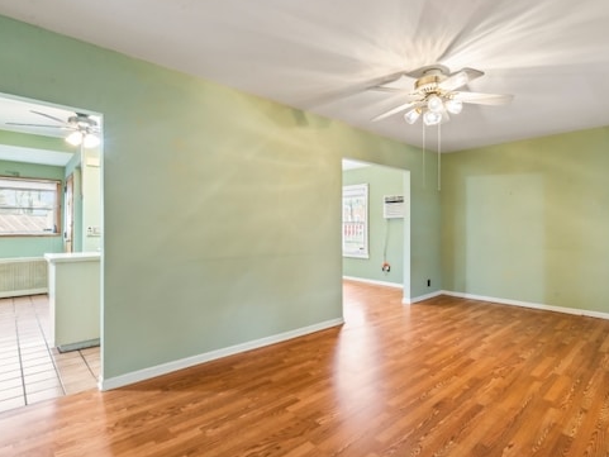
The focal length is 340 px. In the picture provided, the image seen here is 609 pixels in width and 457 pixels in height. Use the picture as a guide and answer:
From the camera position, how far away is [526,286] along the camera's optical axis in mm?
4780

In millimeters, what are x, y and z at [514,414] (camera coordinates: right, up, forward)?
(1392, -1230, 2063)

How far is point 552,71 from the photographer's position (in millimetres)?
2628

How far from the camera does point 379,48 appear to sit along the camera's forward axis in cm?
243

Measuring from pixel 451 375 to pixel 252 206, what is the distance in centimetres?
240

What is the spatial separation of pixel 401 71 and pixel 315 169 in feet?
4.93

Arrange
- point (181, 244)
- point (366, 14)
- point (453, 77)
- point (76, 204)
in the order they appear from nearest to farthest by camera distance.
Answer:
point (366, 14)
point (453, 77)
point (181, 244)
point (76, 204)

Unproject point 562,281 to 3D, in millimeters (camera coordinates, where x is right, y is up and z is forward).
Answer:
(3692, -760, 4404)

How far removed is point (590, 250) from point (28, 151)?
338 inches

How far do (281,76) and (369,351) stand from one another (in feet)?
8.83

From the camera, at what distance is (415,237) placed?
17.4 feet

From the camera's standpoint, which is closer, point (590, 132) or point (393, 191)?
point (590, 132)

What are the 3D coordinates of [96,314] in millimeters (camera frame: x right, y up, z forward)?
(-2087, -883, 3665)

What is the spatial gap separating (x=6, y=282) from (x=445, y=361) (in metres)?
6.95

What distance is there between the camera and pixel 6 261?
6124mm

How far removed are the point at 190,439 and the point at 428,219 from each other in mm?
4712

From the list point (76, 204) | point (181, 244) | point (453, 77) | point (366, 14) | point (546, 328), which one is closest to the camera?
point (366, 14)

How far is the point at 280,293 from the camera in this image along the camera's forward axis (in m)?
3.68

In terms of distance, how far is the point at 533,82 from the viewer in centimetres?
286

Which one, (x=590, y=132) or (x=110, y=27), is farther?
(x=590, y=132)

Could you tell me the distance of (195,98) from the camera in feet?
10.2

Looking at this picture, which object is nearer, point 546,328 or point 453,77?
point 453,77

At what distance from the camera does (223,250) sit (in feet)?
10.8
